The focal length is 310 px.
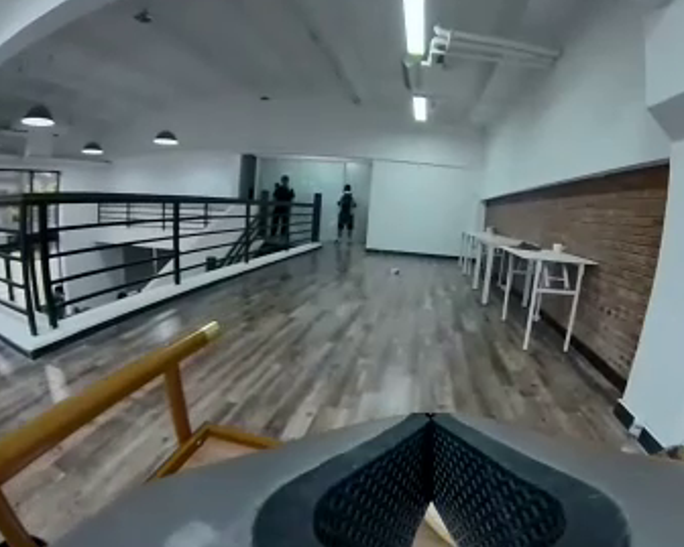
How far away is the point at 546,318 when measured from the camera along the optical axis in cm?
260.0

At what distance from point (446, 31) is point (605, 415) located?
3319mm

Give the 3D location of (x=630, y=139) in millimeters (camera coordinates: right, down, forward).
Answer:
(1681, -836, 1240)

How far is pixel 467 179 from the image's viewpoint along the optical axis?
5.424 metres

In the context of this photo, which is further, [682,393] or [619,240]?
[619,240]

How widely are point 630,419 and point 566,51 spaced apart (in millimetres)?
3152

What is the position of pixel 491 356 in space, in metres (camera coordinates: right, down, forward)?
(1.043, 0.614, 1.984)

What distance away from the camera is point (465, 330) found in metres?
2.500

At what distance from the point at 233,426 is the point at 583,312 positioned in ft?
8.076

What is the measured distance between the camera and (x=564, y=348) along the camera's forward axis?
1953mm

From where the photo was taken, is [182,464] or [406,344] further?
[406,344]

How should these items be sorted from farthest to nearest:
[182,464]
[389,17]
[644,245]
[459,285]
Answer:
[459,285] > [389,17] > [644,245] > [182,464]

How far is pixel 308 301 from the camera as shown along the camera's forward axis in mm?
3225

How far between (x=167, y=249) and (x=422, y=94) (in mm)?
3993

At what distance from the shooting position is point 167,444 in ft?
3.953

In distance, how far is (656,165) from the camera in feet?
3.671

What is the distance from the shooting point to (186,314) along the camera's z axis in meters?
2.734

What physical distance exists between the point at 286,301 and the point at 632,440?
9.854ft

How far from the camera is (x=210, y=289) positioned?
348.5 cm

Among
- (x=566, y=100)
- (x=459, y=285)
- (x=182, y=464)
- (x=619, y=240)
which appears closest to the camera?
(x=182, y=464)

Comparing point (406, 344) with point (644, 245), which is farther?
point (406, 344)

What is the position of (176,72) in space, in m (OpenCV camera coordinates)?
(-3.116, -3.465, 4.850)

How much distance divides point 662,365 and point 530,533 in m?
1.643
